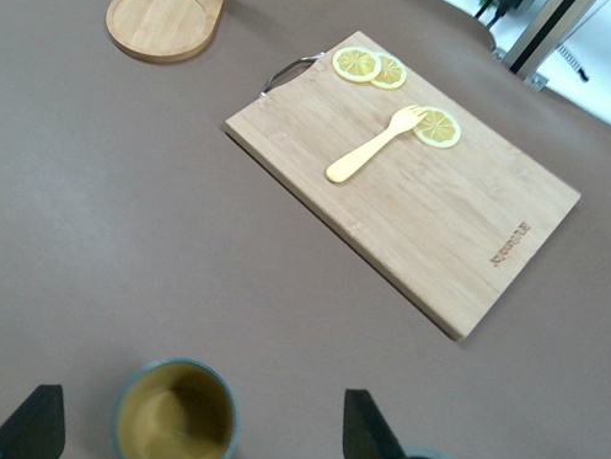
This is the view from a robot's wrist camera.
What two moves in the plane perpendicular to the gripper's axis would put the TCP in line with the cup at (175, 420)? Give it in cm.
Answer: The gripper should go 4.0 cm left and 11.3 cm down.
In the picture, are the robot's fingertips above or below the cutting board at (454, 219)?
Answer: The robot's fingertips appear below the cutting board at (454, 219) in the picture.
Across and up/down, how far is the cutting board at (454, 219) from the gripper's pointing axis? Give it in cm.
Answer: Move 23.8 cm right and 4.8 cm up.
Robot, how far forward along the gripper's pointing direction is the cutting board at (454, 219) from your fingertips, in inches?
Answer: 13.2 in from the fingertips.
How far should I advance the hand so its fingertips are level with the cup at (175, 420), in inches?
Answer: The cup at (175, 420) is 8.8 in ahead.
